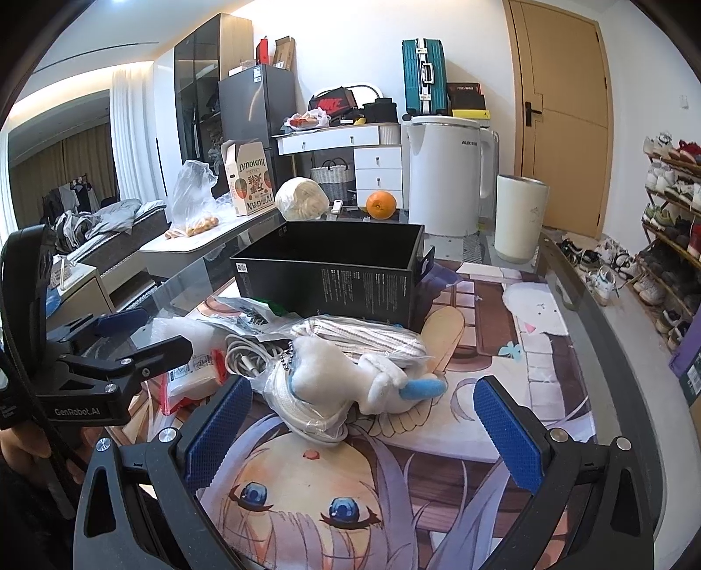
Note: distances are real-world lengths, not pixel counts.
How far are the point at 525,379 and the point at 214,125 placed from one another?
2.963m

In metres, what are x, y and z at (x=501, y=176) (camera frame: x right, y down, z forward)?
(0.205, -0.190, 0.330)

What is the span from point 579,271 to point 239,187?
183.8 cm

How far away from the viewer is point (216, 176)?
96.0 centimetres

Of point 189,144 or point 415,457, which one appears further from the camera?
point 189,144

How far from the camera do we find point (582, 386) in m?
0.170

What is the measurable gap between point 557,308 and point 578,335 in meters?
0.051

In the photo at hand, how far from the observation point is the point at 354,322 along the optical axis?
224 millimetres

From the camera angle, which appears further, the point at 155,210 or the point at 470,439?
the point at 155,210

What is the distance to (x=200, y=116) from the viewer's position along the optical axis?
5.956 feet

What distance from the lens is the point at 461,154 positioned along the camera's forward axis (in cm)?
38.6

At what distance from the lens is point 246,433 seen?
0.163m

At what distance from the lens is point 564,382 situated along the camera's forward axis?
177mm

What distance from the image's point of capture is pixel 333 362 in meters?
0.142

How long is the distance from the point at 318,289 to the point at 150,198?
12.000 feet

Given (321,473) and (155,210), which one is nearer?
(321,473)

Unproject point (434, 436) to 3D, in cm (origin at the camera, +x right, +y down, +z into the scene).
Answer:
(4.7, 8.8, 15.9)
